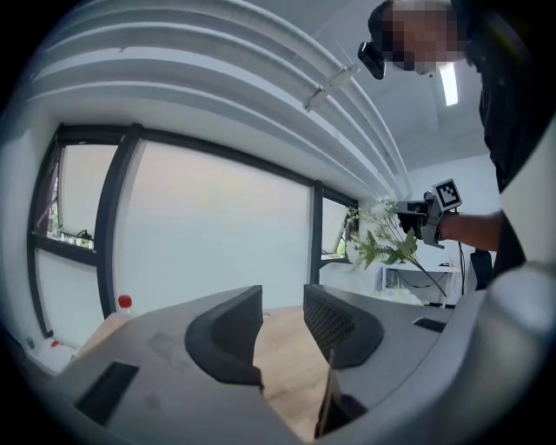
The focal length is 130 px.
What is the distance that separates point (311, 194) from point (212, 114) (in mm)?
1091

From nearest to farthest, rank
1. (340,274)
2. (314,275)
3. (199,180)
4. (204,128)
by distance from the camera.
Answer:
(204,128) < (199,180) < (340,274) < (314,275)

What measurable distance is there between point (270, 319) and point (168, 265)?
672 mm

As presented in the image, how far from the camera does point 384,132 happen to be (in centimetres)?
75.3

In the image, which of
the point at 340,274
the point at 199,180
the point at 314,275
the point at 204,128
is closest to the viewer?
the point at 204,128

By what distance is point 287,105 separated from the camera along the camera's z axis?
68.3 centimetres

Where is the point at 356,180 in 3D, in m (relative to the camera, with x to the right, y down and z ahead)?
(0.810, -0.444, 1.222)

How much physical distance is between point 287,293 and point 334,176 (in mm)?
1181

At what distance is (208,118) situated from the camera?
1.857 feet

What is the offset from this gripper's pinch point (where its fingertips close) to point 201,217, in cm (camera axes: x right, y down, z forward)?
(-50.9, -8.5, 66.9)

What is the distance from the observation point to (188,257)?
0.71m

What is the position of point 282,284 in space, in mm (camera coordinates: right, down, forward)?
(31, 548, 1090)

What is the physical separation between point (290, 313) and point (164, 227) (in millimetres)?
863

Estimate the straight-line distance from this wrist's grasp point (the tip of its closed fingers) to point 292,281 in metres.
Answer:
1.15

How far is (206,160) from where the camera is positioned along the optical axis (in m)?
0.80

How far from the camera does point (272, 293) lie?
1030 millimetres

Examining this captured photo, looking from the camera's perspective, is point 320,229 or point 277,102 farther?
point 320,229

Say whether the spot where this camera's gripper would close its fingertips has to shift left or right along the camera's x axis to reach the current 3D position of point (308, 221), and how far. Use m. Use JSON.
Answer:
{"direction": "right", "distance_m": 0.290}

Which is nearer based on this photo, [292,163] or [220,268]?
[220,268]

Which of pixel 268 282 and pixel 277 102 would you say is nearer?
pixel 277 102

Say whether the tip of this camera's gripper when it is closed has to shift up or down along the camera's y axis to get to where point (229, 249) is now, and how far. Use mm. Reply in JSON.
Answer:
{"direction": "down", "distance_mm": 131}

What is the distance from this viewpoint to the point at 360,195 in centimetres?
156.9

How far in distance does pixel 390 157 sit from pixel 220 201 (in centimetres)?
165.8

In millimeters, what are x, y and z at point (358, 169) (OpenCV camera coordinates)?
(851, -568, 1231)

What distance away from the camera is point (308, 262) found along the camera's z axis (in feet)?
4.15

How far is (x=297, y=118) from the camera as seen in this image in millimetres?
775

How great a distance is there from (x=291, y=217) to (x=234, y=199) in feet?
1.72
